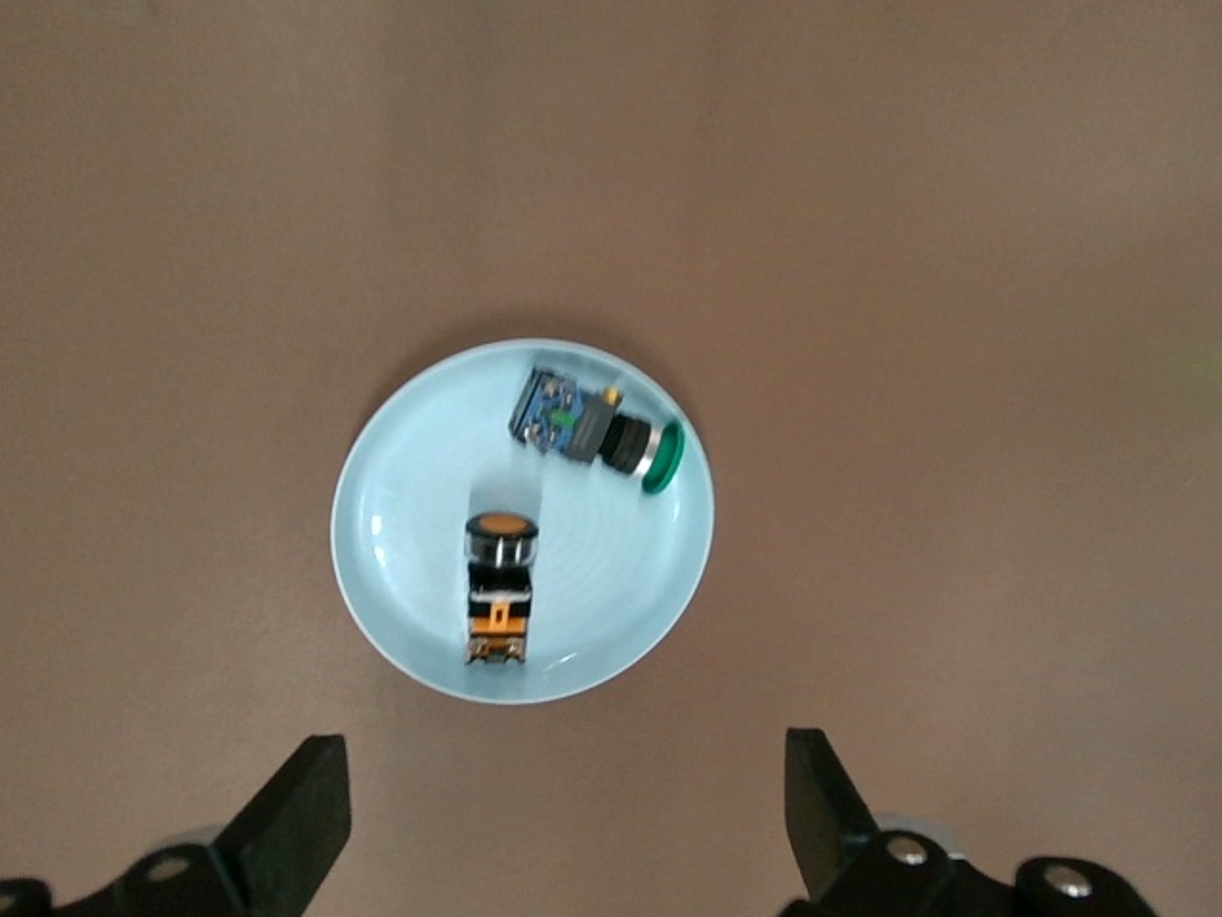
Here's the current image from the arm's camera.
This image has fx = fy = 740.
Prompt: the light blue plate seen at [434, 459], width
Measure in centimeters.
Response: It measures about 18.5cm.

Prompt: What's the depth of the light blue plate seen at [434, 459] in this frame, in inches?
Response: The light blue plate seen at [434, 459] sits about 13.9in away.

